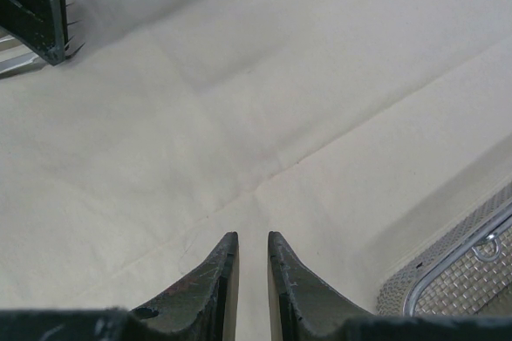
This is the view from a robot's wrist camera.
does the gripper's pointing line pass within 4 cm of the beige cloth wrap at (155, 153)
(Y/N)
N
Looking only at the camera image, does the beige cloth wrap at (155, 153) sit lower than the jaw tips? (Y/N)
N.
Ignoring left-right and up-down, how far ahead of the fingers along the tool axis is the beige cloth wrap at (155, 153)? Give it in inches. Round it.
To be level with the beige cloth wrap at (155, 153), the gripper must still advance 5 in.
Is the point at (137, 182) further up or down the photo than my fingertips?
In the photo, the point at (137, 182) appears further up.
